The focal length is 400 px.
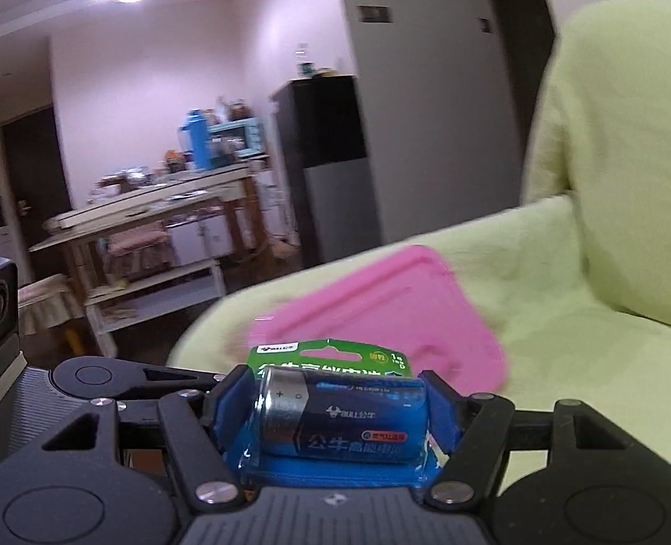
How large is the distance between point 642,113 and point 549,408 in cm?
38.4

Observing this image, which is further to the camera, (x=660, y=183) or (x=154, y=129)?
(x=154, y=129)

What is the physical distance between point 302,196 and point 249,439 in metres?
1.636

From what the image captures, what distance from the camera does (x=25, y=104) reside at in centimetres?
319.4

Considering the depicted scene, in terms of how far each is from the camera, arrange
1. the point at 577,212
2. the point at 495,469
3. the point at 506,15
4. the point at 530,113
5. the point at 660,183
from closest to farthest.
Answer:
the point at 495,469 < the point at 660,183 < the point at 577,212 < the point at 506,15 < the point at 530,113

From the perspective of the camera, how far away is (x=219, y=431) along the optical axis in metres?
0.089

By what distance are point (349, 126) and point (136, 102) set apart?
2.176 meters

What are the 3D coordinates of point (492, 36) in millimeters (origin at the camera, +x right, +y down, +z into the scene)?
(876, -1333, 1850)

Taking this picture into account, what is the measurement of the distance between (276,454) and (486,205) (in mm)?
2108

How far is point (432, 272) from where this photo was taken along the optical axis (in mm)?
419

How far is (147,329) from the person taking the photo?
201.5 cm

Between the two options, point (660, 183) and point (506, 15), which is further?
point (506, 15)

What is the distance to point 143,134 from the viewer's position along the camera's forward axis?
9.380ft

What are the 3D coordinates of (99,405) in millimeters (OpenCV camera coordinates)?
(-56, 31, 79)

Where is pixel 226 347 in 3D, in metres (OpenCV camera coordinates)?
(-0.100, 0.068, 0.353)

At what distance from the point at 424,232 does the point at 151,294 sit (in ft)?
4.338

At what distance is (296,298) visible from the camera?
1.234 feet

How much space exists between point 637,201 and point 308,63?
64.79 inches

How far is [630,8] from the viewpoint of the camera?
35.1 cm

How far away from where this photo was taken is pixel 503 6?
6.049 ft

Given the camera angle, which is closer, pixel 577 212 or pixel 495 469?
pixel 495 469

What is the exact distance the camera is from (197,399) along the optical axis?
0.315 ft

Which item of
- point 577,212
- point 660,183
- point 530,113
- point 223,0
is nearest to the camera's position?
point 660,183
